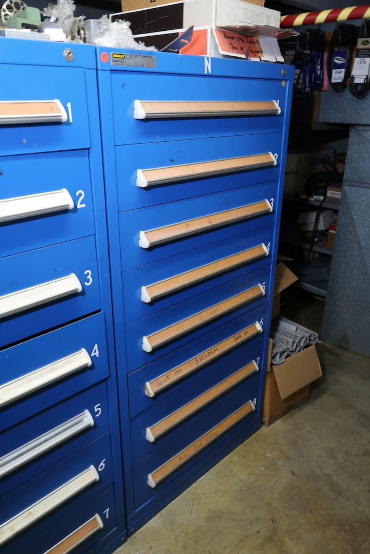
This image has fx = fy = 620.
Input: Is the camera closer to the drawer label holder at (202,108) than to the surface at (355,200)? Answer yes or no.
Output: Yes
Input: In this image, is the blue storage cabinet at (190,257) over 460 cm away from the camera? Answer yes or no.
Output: No
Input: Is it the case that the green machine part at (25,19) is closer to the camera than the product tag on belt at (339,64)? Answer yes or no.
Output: Yes
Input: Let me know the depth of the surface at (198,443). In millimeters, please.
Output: About 2634 mm
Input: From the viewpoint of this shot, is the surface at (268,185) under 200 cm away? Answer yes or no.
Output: No
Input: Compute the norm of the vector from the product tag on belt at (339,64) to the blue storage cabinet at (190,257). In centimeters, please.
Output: About 154.8 cm
